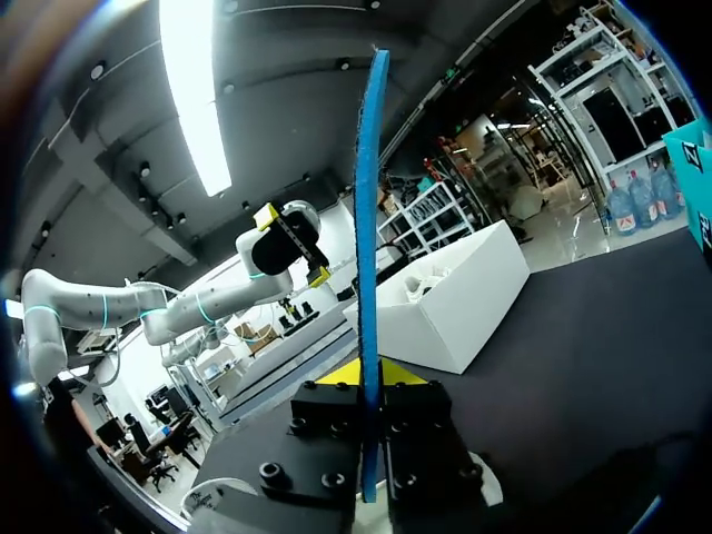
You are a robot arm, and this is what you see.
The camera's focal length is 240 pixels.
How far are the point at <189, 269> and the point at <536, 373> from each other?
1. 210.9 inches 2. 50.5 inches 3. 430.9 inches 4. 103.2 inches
1.
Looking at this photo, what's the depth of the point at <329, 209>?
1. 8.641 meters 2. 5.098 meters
2.
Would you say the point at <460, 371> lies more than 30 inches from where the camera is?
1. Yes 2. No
2.
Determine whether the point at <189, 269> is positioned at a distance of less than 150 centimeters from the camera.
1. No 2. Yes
1.
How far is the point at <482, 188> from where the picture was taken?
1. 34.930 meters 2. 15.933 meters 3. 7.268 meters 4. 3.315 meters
4.
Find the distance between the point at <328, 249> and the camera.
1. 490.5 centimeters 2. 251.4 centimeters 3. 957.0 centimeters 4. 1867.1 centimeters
1.
